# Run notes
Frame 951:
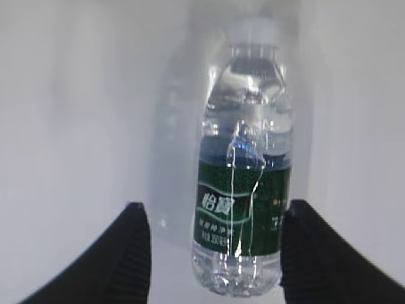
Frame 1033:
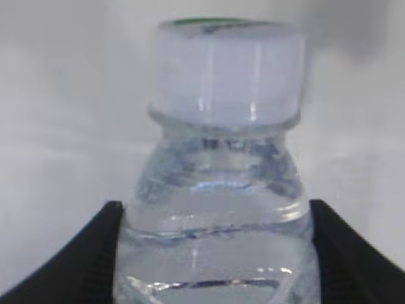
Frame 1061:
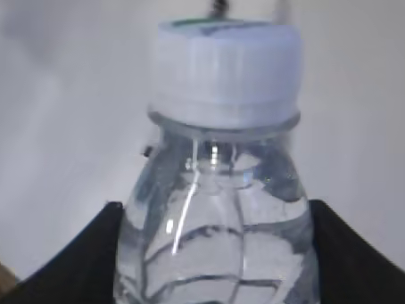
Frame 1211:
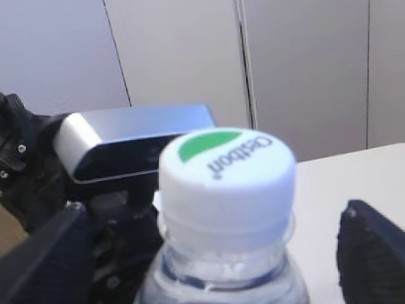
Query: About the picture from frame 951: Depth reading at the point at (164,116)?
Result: roughly 31.9 cm
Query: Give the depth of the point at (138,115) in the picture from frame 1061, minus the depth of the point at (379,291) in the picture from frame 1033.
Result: 30.1 cm
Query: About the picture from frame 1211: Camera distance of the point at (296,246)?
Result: roughly 66.3 cm
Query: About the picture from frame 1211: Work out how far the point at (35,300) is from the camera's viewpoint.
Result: roughly 8.9 cm
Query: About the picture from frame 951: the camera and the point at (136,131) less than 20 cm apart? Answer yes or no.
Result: no
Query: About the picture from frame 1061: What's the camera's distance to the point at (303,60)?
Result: roughly 32.8 cm
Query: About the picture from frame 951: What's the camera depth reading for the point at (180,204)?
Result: roughly 32.8 cm
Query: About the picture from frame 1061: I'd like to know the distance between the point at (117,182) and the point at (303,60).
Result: roughly 18.5 cm
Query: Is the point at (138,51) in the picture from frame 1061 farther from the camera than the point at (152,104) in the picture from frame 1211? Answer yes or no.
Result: no
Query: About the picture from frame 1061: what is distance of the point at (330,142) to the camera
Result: roughly 32.2 cm
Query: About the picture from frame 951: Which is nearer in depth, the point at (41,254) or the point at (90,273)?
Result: the point at (90,273)
